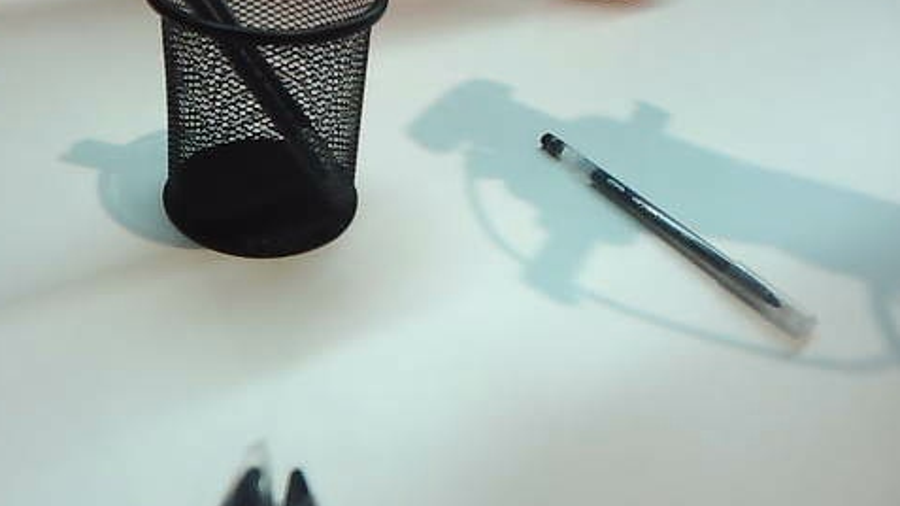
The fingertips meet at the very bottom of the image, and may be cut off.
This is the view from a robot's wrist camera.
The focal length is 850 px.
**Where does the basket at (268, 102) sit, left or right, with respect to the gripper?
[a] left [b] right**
a

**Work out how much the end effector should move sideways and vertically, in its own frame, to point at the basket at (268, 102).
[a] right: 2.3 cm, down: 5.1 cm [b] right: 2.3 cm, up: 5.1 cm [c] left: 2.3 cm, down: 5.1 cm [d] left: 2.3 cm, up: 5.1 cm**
c

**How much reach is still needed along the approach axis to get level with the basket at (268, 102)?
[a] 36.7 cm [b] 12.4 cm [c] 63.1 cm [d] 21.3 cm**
d

